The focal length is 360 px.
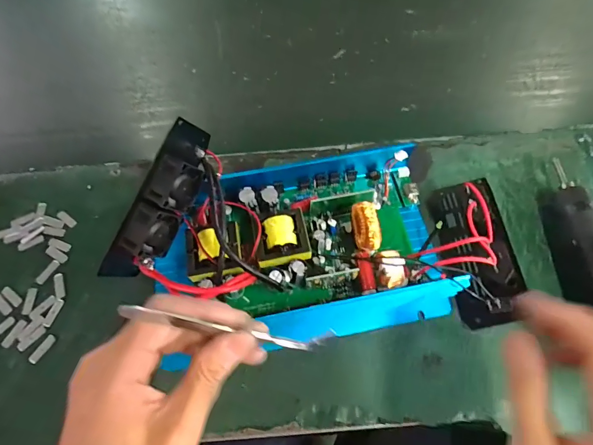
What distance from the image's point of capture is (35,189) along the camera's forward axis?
391mm

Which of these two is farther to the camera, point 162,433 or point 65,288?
point 65,288

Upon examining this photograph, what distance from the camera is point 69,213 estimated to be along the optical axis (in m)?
0.382

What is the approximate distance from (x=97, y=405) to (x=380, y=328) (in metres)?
0.226

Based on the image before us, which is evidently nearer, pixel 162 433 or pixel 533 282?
pixel 162 433

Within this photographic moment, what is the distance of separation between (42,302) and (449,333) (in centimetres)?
38.3

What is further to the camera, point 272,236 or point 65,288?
point 65,288

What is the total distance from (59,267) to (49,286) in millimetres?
20

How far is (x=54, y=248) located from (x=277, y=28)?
1.107 m

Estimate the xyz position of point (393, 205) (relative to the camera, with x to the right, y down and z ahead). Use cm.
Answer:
(9.7, -1.7, 35.5)

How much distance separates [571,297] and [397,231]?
0.161 metres

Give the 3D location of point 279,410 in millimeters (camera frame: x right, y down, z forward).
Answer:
(-14, 156, 296)

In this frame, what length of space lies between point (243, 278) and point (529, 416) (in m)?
0.208

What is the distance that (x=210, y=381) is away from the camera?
0.633 feet

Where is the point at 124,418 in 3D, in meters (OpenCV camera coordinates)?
(-0.083, 0.094, 0.171)

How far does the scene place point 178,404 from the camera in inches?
7.25

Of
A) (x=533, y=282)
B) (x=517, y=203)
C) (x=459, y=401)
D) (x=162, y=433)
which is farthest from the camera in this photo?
(x=517, y=203)

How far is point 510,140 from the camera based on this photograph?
0.400 metres

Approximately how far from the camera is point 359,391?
302 millimetres

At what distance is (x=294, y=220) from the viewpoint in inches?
12.71

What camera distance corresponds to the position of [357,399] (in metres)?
0.300

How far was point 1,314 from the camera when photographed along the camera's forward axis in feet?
1.104

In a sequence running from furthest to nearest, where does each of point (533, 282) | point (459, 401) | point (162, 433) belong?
point (533, 282) → point (459, 401) → point (162, 433)
